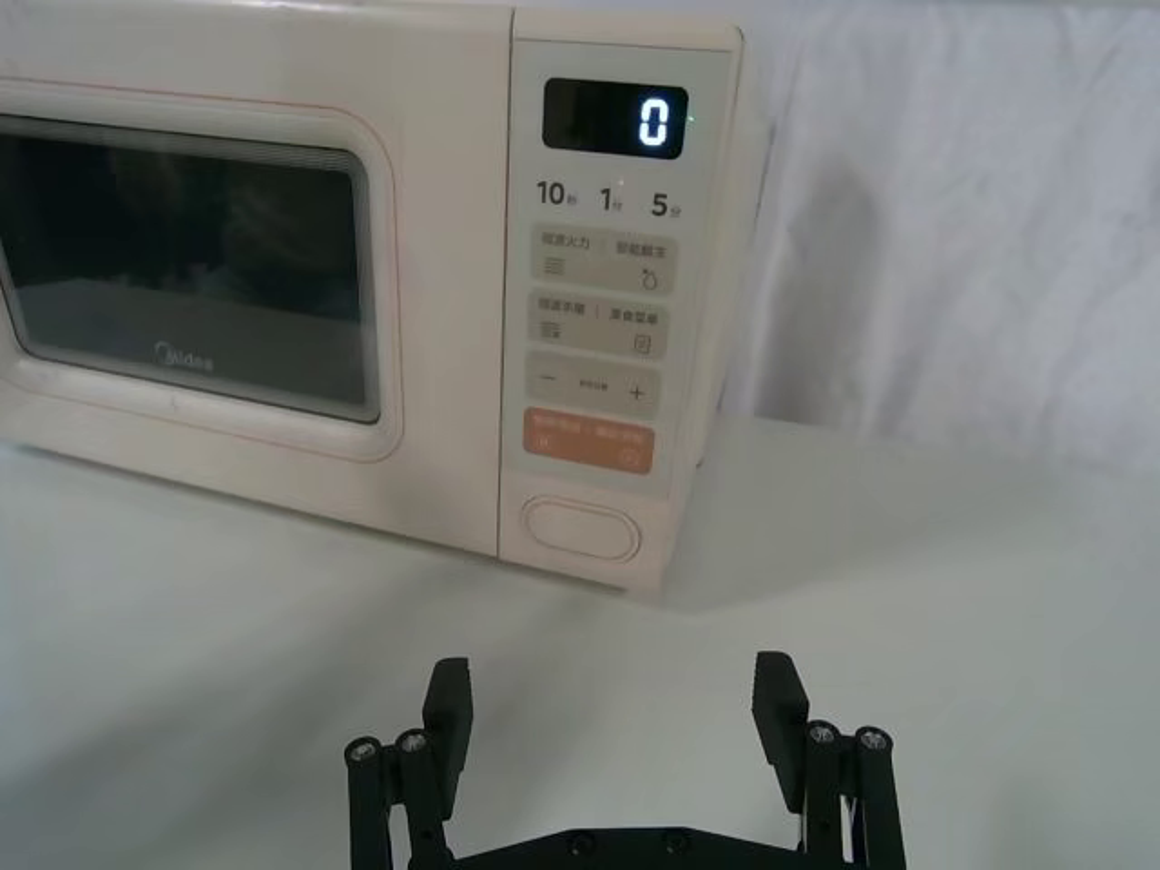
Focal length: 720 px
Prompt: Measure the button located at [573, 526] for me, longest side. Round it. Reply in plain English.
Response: The longest measurement of the button located at [573, 526] is around 5 cm.

